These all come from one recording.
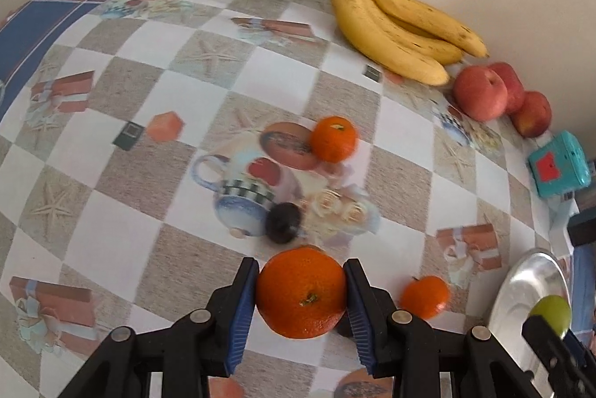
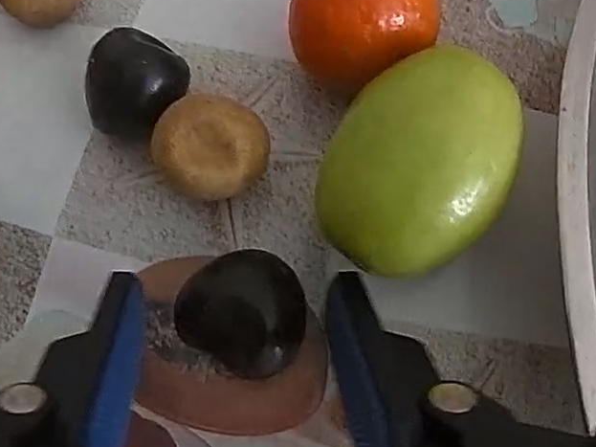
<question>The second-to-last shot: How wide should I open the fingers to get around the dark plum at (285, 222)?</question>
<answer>About 2.2 cm.</answer>
